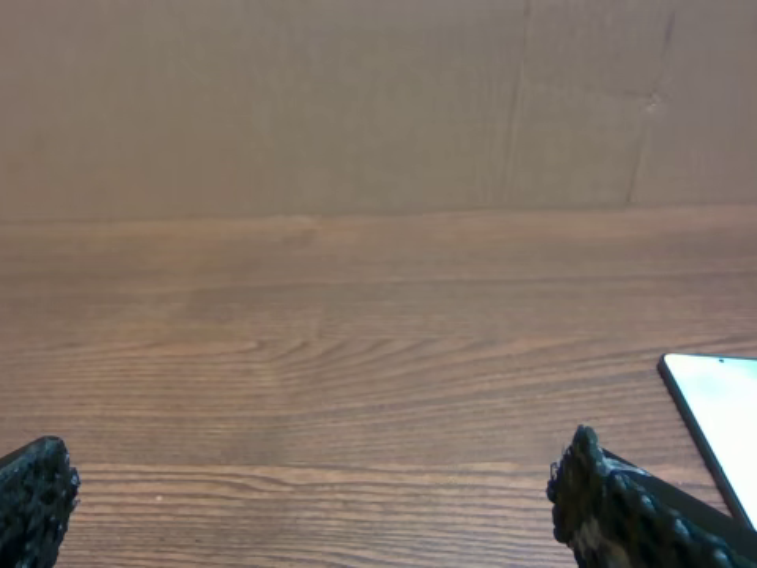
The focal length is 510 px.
Q: Is the phone at pixel (751, 411) positioned to the left or right of the gripper in this frame?
A: right
Q: Ignoring left-right and up-down, how far ahead of the fingers along the approach axis is the phone at pixel (751, 411)?
A: around 17.2 centimetres
